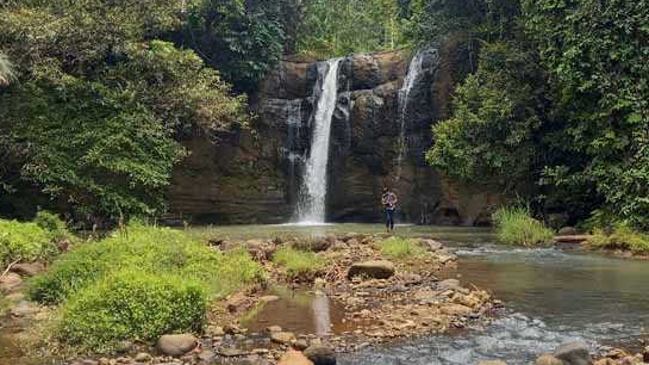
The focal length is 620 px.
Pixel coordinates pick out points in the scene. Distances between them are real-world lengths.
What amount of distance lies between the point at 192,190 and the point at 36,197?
6312 mm

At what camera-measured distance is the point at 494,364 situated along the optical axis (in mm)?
4932

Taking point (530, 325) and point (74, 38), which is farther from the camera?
point (74, 38)

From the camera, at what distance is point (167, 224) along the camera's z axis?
23.9 m

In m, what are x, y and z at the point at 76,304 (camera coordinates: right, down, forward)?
(-2.58, 1.28, 6.59)

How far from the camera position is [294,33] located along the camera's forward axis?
29.9 metres

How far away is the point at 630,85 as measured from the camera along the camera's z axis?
51.2ft

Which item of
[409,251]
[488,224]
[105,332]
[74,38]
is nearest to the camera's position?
[105,332]

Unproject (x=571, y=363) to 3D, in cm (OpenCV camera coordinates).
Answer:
(214, 157, 523)

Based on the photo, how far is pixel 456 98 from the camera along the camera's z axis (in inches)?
801

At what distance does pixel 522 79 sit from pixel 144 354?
1616 cm

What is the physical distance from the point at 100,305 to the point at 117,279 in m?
0.33

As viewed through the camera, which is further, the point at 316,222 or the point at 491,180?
the point at 316,222

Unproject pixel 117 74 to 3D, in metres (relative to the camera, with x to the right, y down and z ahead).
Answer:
(-6.32, -3.30, 19.32)

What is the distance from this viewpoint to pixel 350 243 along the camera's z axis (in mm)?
14031

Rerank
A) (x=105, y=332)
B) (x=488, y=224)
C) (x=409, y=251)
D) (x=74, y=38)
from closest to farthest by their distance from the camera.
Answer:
1. (x=105, y=332)
2. (x=409, y=251)
3. (x=74, y=38)
4. (x=488, y=224)

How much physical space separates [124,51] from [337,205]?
10.1 metres

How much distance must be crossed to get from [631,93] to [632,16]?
2.06 meters

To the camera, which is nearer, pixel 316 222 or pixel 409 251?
pixel 409 251

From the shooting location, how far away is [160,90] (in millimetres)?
19633

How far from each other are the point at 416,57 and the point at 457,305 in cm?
1771

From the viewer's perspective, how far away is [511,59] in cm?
1894

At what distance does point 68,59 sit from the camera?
18752 mm
